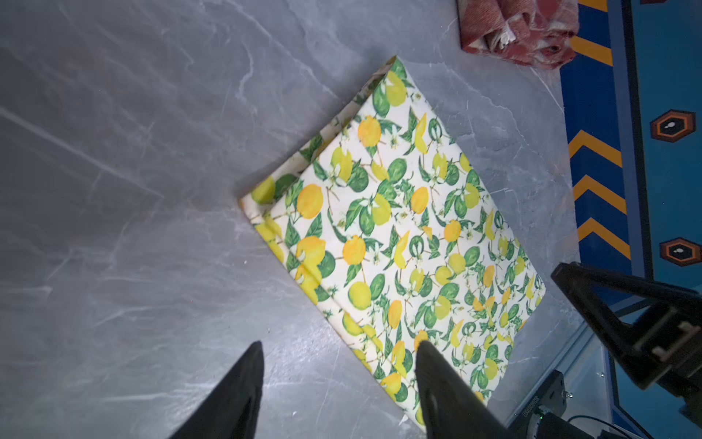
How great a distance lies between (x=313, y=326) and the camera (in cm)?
20.6

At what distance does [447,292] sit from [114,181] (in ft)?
0.957

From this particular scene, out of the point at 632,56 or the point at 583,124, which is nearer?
the point at 632,56

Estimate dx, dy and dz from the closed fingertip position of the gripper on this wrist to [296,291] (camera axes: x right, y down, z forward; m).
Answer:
(-0.036, 0.007, 0.106)

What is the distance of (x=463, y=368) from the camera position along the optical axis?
29.3cm

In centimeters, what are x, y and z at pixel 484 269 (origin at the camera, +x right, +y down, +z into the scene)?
(16.2, 5.8, 28.0)

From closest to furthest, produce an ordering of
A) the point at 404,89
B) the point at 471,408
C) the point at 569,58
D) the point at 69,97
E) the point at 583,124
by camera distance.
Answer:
the point at 471,408, the point at 69,97, the point at 404,89, the point at 569,58, the point at 583,124

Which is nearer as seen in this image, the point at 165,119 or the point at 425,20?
the point at 165,119

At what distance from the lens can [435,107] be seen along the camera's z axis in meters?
0.277

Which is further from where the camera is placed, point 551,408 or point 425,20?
point 551,408

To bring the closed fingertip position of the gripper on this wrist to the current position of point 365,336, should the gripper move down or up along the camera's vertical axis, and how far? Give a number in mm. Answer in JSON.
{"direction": "down", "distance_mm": 49}

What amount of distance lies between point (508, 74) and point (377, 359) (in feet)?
1.277

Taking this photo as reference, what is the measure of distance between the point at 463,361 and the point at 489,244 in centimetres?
13.5

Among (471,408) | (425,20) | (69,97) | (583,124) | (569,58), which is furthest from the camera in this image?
(583,124)

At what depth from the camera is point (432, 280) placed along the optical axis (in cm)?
25.3

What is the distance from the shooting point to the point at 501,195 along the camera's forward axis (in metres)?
0.342

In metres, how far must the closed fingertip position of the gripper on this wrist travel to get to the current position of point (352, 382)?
0.161

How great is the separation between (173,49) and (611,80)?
64.8 centimetres

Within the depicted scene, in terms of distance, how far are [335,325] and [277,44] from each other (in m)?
0.217

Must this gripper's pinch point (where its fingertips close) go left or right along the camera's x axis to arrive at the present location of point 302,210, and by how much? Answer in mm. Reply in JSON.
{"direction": "left", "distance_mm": 28}

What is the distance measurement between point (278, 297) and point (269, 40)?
0.609 feet

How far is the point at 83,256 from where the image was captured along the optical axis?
13.9cm

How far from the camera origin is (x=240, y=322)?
0.586 feet

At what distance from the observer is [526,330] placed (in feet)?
1.229

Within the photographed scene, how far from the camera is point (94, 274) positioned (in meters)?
0.141

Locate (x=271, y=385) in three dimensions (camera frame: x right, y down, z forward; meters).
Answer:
(-0.054, 0.123, 0.189)

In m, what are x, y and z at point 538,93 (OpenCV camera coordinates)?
(0.313, -0.182, 0.391)
